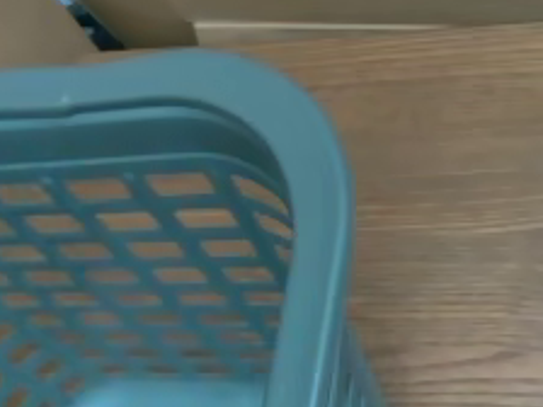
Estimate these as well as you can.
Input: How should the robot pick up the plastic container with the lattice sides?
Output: Grip it firmly by its thick rim and lift it slowly, keeping it level.
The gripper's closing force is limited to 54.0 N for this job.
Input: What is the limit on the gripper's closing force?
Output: 54.0 N
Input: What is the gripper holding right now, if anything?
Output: Nothing that can be seen
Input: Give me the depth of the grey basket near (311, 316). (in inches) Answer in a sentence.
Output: The grey basket near (311, 316) lies at roughly 8.0 inches from the camera.
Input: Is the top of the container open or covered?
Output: Open
